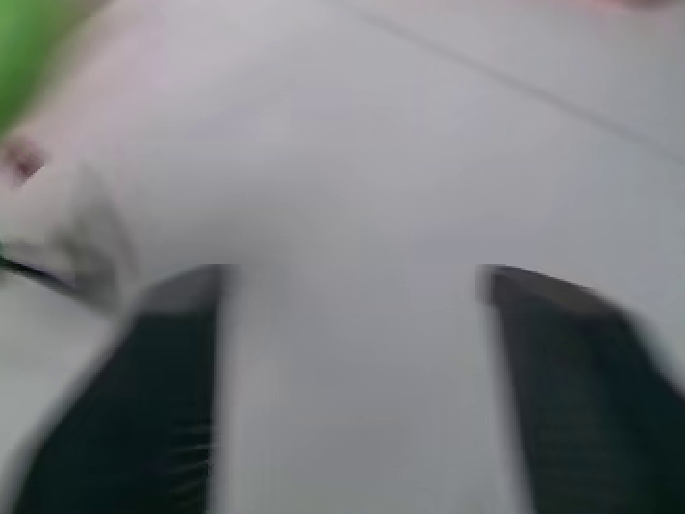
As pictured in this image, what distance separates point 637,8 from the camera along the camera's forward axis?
37.5cm

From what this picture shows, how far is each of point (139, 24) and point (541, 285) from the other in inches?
10.76

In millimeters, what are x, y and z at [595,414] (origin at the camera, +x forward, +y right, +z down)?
(73, 23, 15)

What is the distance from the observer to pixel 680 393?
0.074 m

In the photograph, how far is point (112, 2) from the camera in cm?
32.9

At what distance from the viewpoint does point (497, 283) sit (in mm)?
106

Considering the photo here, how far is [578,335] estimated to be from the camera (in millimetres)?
80

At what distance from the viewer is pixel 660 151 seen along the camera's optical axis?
299mm

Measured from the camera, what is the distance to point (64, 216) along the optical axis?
229 mm

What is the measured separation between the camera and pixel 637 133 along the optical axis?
0.306 metres

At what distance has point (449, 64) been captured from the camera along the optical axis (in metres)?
0.326

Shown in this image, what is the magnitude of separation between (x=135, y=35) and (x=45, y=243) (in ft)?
0.427

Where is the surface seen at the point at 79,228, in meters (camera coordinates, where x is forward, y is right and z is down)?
(0.226, -0.080, -0.009)

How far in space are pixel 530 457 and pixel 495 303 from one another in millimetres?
26

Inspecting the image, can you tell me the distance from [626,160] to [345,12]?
14.0cm

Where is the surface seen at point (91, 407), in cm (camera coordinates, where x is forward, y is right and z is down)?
(7.2, -2.4, 1.4)
